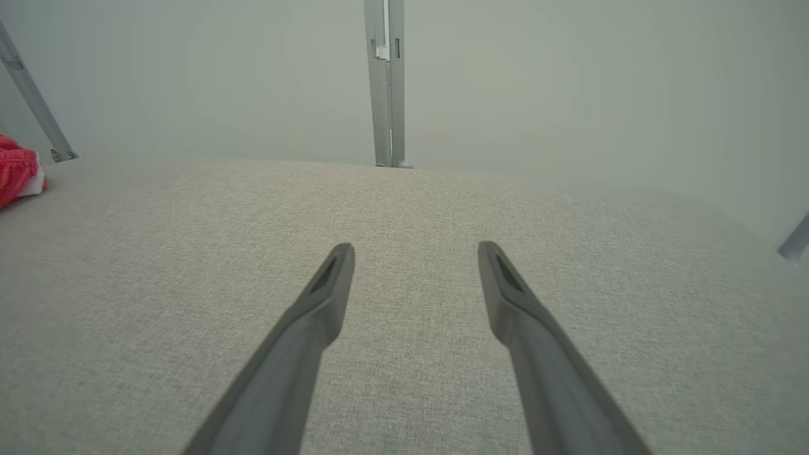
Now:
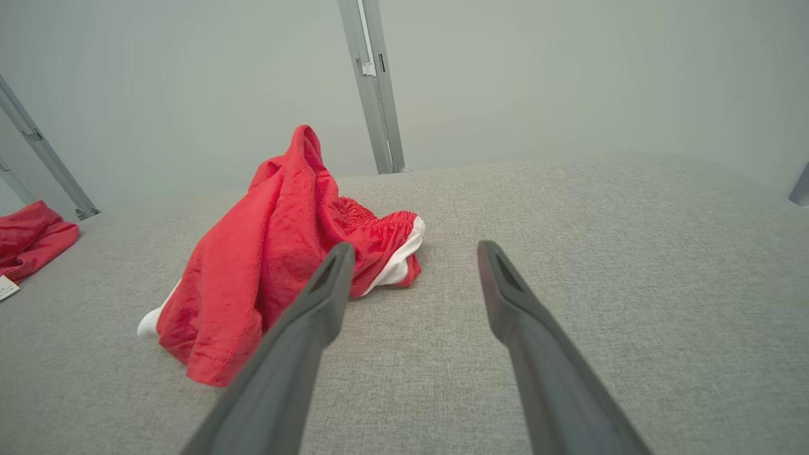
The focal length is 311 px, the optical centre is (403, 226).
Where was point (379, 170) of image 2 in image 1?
[377, 160]
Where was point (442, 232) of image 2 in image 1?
[437, 245]
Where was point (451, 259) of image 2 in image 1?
[443, 277]
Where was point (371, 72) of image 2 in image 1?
[385, 56]
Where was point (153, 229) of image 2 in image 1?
[123, 188]
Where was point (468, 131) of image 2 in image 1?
[475, 135]
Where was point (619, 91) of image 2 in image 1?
[634, 120]
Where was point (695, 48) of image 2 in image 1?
[718, 90]
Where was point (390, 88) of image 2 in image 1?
[403, 76]
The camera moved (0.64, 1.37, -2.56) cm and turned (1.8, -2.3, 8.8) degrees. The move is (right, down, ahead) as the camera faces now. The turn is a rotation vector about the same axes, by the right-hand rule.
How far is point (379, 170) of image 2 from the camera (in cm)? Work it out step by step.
Match in image 1: (377, 160)
Lens distortion: small
With the camera's turn undone = (377, 160) rotated by (-1.8, 2.3, -8.8) degrees = (381, 174)
Parallax in y = 174 - 170 = 4 px, too small to triangulate
Depth by eye: about 74.5 cm
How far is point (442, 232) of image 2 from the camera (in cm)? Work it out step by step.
Match in image 1: (437, 245)
Lens distortion: small
With the camera's turn undone = (437, 245) rotated by (-1.8, 2.3, -8.8) degrees = (453, 248)
Parallax in y = 248 - 232 = 16 px
Pixels from centre = 248 - 226 = 22 px
Depth = (focal length * move down - pixels from centre * move ahead) / parallax = (311 * 1.37 - 22 * (-2.56)) / 16 = (426.07 - (-56.32)) / 16 = 482.39 / 16 = 30.1 cm
